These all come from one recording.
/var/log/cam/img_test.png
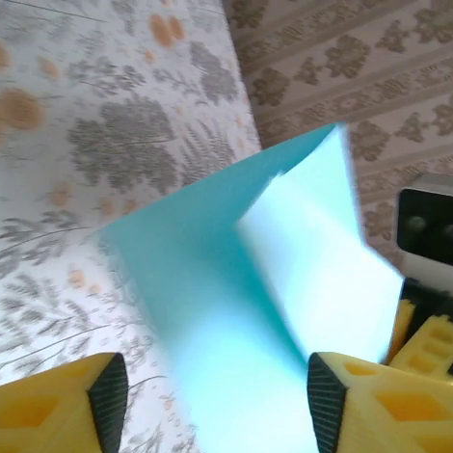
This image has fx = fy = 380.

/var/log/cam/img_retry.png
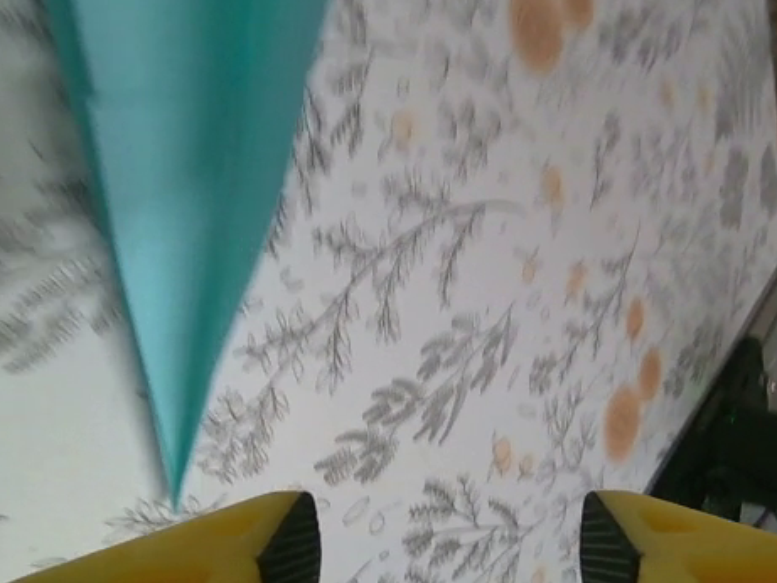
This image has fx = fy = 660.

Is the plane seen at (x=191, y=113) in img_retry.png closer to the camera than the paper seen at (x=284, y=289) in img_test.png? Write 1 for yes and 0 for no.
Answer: 0
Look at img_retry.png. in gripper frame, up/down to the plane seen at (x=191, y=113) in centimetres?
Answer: 3.9 up
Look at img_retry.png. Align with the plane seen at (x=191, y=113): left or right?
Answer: left
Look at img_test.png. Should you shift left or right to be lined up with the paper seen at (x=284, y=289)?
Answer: right
